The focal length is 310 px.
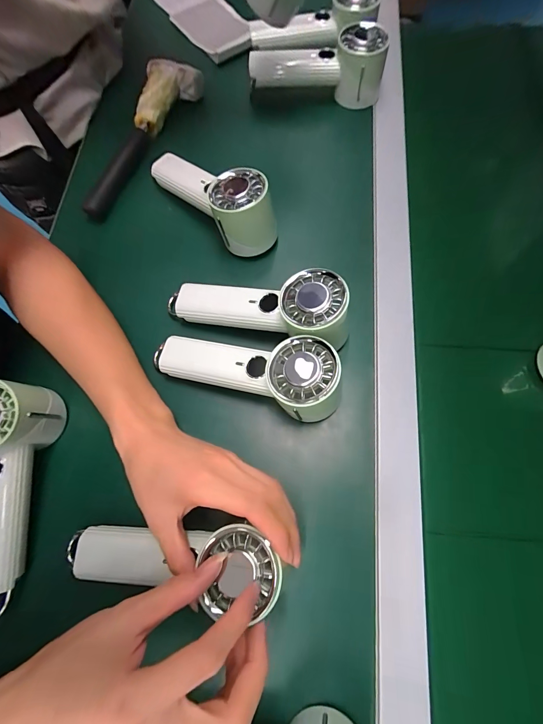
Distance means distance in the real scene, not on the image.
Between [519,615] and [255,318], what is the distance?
29.52 inches

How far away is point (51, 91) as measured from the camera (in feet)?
1.449

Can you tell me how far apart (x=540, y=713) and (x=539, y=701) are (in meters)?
0.016

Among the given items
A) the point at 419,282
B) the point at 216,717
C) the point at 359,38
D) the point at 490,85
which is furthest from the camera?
the point at 419,282

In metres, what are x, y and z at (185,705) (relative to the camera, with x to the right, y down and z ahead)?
(-0.046, 0.184, 0.154)

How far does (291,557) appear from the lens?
8.14 inches

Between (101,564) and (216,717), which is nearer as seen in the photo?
(216,717)

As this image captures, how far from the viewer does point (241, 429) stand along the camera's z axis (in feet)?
1.051

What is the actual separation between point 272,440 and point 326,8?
571mm

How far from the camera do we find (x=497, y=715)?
1.515 feet

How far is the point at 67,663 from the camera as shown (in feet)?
0.552

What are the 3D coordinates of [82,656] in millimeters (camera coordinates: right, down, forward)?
(-106, 169, 170)

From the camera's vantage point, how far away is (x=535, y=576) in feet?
1.793

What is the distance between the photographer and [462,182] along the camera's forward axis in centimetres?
115.1

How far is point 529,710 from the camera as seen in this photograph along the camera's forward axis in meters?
0.446

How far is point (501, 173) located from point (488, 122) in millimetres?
293

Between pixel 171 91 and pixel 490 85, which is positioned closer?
pixel 171 91

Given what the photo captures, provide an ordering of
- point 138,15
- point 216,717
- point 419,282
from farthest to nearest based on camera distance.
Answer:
point 419,282 > point 138,15 > point 216,717

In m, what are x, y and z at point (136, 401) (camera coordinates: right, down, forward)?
(-0.117, 0.039, 0.282)

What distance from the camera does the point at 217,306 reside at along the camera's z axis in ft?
1.057

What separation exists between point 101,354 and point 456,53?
2.898ft

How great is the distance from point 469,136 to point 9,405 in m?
1.199

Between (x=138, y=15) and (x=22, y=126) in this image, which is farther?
(x=138, y=15)
